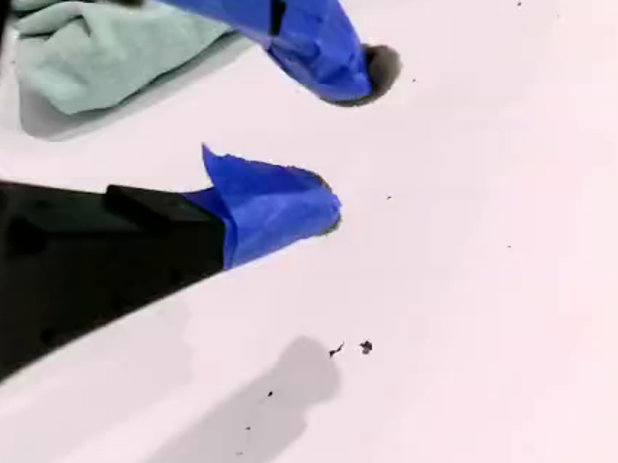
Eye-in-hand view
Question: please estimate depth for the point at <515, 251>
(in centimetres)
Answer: I'd say 18.6 cm.

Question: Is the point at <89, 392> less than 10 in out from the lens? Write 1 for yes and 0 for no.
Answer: 1

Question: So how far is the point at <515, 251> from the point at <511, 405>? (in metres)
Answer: Best guess: 0.054 m.

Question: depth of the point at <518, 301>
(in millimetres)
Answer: It's about 173 mm away.

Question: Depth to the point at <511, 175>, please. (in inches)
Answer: About 8.3 in from the camera.

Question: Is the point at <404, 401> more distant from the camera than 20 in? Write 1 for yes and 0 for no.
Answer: 0

